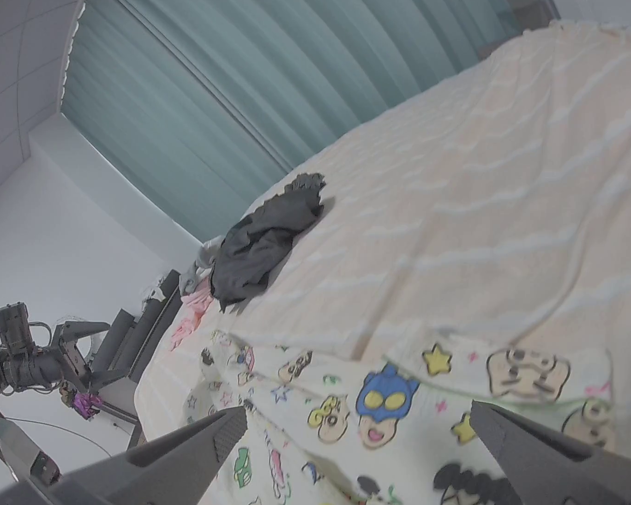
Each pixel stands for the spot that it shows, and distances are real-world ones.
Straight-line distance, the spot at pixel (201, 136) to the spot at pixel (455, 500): 220.7 cm.
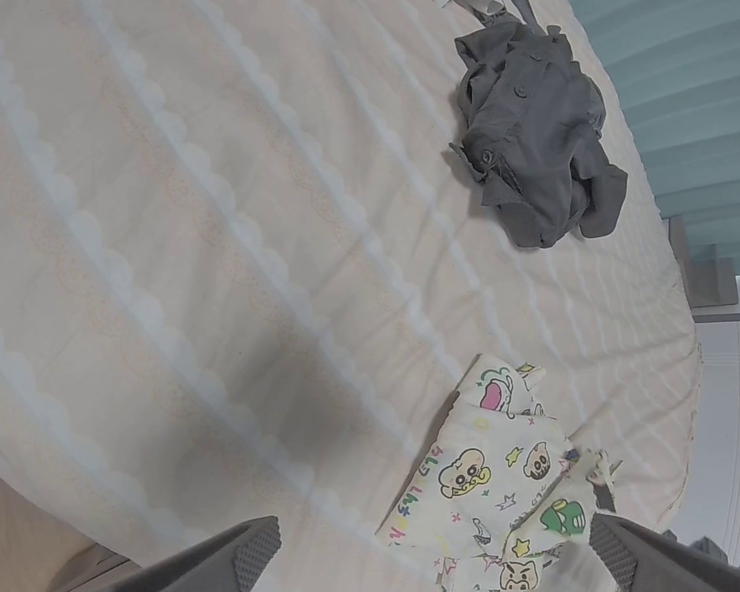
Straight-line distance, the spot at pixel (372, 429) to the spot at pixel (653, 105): 157.7 cm.
